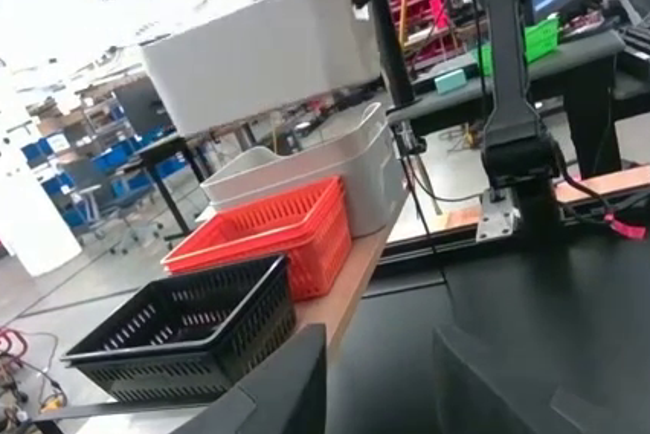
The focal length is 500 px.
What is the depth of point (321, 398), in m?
0.09
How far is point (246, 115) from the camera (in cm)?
46.3
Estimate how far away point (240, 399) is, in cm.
7.0
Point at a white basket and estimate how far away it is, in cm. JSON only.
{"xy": [356, 156], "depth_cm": 47.0}
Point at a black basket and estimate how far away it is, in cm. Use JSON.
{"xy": [170, 365], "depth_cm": 32.5}
